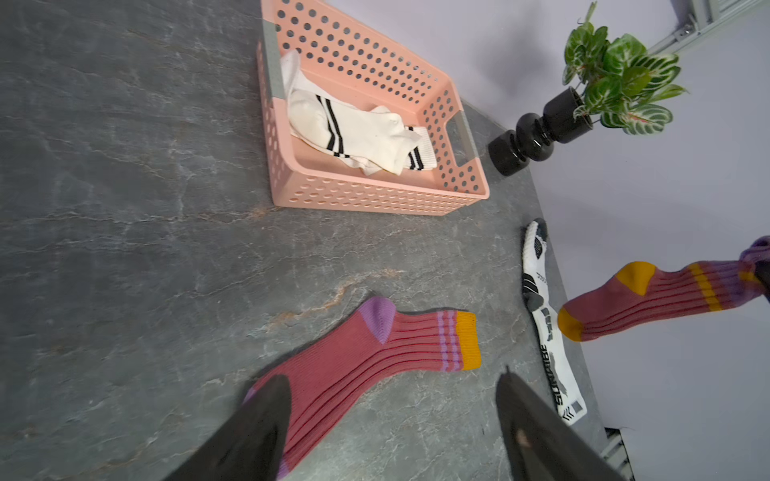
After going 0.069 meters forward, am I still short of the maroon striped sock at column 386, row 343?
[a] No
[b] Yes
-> b
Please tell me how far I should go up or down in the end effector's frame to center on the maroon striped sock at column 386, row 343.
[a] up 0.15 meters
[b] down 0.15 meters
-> b
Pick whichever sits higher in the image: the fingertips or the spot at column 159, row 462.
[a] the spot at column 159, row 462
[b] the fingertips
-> b
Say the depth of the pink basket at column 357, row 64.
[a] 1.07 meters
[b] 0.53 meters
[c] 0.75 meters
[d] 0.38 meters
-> d
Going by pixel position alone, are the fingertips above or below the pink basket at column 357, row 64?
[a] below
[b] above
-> a
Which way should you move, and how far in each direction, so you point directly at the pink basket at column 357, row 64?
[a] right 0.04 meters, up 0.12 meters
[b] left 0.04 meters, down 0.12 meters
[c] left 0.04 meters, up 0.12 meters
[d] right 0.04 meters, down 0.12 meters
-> c
